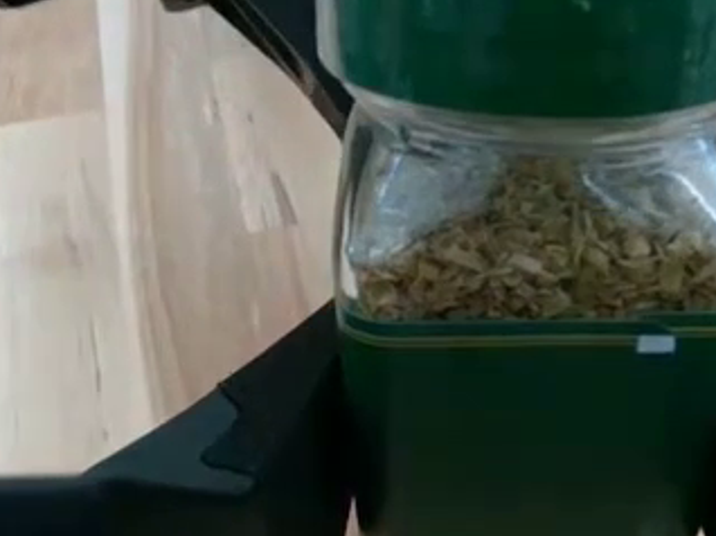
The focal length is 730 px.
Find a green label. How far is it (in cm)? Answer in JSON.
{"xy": [541, 426], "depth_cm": 7.2}
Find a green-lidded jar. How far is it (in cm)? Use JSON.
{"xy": [541, 14], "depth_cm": 5.6}
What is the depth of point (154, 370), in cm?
22.5
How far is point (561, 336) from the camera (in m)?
0.068
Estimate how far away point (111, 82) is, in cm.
30.8
